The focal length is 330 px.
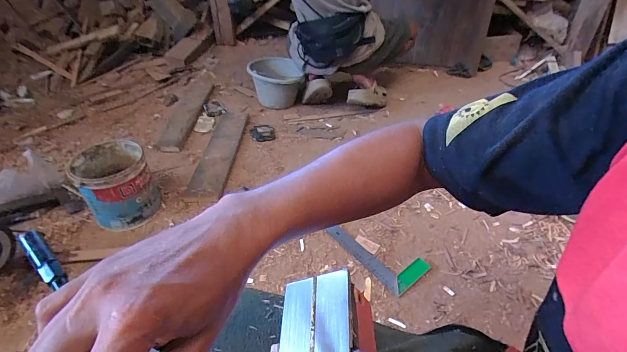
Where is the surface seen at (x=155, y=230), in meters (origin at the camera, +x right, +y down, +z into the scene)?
(-0.478, 0.164, 1.003)

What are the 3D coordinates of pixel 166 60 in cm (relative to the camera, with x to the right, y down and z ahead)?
(-89.3, -70.1, 201.2)

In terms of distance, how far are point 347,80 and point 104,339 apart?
1485 millimetres

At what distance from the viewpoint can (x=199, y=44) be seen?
2.102 m

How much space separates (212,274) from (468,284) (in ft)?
2.646

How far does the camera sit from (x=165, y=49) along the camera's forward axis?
2176 millimetres

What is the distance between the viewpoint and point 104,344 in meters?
0.149

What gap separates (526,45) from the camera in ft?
7.044

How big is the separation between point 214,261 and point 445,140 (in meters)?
0.228

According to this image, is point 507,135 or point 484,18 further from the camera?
point 484,18

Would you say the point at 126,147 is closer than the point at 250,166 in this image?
Yes

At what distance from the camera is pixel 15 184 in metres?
0.990

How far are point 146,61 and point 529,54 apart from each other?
95.64 inches

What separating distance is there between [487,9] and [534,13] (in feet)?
1.073

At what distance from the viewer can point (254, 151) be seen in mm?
1299

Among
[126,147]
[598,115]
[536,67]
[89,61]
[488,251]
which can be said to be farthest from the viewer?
[536,67]

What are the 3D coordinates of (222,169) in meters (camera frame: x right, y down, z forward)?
(-0.324, -0.022, 1.178)

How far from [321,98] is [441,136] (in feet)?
4.348

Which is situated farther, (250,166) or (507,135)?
(250,166)

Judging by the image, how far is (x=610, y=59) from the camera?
8.98 inches

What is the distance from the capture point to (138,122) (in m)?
1.496

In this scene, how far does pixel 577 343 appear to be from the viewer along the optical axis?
0.219 meters

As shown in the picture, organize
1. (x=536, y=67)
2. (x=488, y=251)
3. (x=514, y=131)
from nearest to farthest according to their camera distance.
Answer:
(x=514, y=131) < (x=488, y=251) < (x=536, y=67)
